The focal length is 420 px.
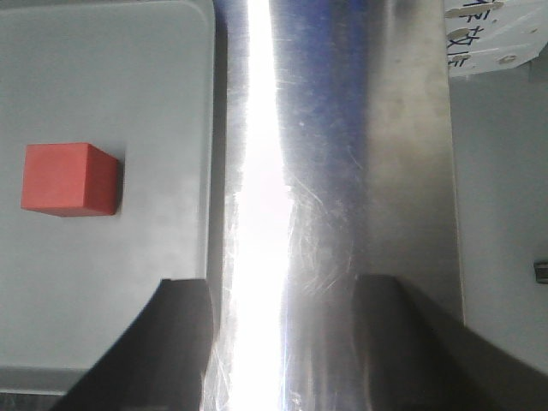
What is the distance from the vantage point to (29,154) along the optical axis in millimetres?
235

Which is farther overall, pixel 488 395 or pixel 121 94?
pixel 121 94

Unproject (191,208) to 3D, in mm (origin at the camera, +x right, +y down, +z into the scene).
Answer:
(-49, 10, 257)

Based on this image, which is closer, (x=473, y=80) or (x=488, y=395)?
(x=488, y=395)

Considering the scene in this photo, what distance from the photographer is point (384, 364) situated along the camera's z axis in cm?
8.5

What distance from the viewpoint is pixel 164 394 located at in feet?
0.25

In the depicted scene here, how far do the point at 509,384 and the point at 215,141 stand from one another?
221 millimetres

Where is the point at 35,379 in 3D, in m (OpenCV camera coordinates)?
(-0.131, 0.104, 0.236)

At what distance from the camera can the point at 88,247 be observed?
261 mm

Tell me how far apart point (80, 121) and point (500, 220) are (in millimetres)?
966

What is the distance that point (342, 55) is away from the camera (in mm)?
265

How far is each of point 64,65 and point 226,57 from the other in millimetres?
108

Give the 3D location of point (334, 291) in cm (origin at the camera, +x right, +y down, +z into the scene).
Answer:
(3.5, 5.7, 24.1)

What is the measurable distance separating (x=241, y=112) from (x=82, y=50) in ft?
0.38

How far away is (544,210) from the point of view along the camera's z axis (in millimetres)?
970

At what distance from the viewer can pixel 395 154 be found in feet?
0.82

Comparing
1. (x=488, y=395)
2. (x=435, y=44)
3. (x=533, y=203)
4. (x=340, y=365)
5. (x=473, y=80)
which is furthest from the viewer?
(x=473, y=80)

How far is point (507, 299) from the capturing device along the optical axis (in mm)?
950

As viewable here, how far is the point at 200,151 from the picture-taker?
262 mm

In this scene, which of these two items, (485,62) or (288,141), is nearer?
(288,141)

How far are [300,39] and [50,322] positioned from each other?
0.760 ft

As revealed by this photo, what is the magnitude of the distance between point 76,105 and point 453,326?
0.26 m

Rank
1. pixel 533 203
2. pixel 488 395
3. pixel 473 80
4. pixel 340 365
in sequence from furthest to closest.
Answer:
1. pixel 473 80
2. pixel 533 203
3. pixel 340 365
4. pixel 488 395
